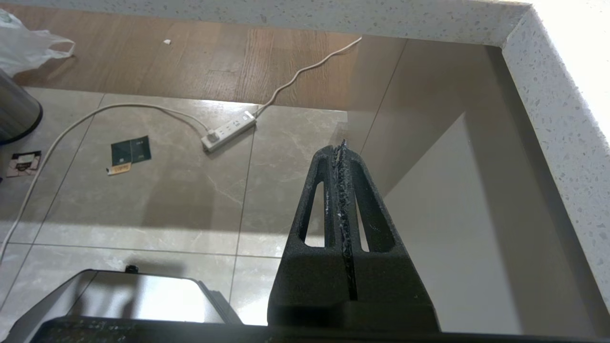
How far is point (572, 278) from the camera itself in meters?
0.204

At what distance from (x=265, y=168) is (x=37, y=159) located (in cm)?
79.8

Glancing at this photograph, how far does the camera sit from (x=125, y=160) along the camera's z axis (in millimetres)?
1085

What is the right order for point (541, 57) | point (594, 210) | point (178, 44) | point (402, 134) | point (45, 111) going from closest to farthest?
point (594, 210) → point (541, 57) → point (402, 134) → point (45, 111) → point (178, 44)

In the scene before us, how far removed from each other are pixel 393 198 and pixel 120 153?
99.4 cm

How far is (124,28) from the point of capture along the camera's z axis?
56.26 inches

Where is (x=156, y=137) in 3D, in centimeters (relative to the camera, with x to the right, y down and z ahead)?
(-56.5, -13.8, 114.2)

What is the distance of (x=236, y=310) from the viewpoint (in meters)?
0.879

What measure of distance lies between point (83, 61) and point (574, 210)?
1673 mm

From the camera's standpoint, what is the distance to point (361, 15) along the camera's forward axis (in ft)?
0.745

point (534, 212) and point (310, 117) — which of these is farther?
point (310, 117)

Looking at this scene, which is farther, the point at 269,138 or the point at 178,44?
the point at 178,44

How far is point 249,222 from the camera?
101.0cm

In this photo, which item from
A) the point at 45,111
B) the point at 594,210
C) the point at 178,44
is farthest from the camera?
the point at 178,44

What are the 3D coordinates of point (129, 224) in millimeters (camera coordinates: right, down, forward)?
(-568, 159, 976)

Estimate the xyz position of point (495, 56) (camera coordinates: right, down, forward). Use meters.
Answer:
(0.178, -0.112, 0.288)

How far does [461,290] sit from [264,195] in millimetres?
790

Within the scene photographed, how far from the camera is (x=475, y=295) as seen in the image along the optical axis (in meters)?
0.310

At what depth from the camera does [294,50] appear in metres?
1.438

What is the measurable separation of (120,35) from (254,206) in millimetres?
1082

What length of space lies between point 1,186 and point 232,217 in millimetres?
776

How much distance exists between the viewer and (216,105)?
1.238 metres

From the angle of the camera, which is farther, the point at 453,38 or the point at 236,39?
the point at 236,39
